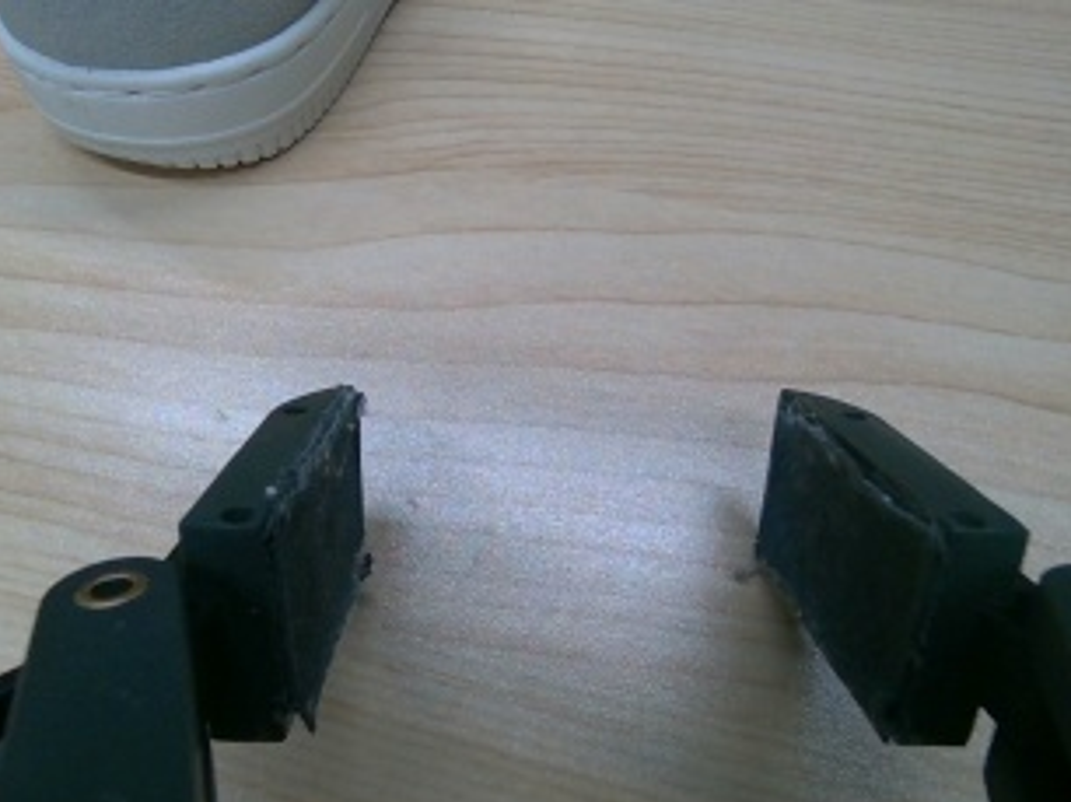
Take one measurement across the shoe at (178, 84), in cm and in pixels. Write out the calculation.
Physical size: about 5.3 cm
Edges: (26, 84), (344, 84)
Apparent size = 344 - 26 = 318 px
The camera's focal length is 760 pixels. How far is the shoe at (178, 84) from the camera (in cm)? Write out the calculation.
Distance from the camera = focal length * physical size / apparent size = 760 * 5.3 / 318 = 12.7 cm
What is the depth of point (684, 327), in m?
0.125
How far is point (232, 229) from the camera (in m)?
0.135
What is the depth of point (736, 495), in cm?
11.1
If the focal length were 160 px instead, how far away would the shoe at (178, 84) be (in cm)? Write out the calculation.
Distance from the camera = focal length * physical size / apparent size = 160 * 5.3 / 318 = 2.7 cm
